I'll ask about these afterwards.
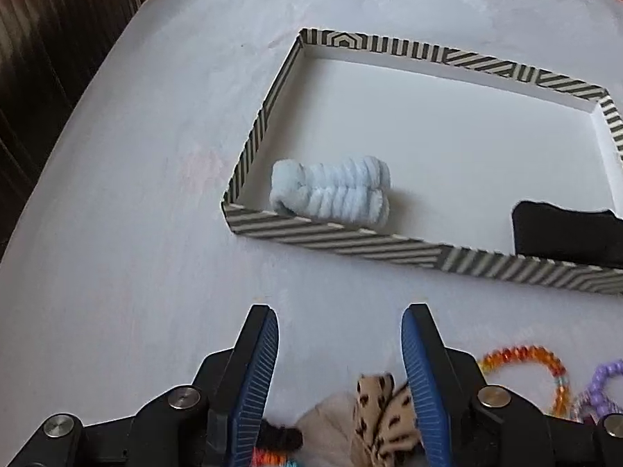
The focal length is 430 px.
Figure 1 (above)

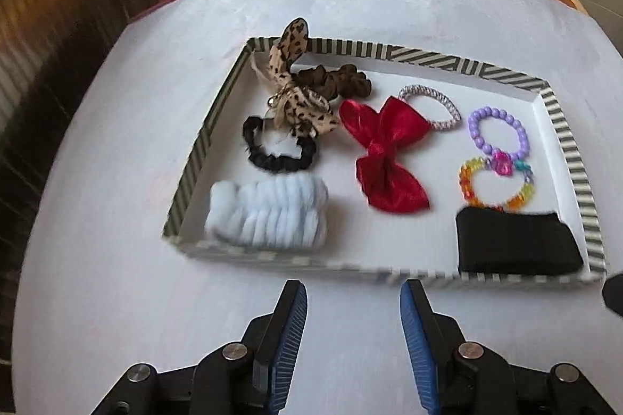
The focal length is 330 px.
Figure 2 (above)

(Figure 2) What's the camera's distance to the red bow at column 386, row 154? 25.6 cm
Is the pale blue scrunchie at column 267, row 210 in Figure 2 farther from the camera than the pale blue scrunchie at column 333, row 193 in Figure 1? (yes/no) no
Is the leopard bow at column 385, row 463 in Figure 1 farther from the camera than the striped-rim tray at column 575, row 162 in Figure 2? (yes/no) no
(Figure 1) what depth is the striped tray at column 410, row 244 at 26.5 cm
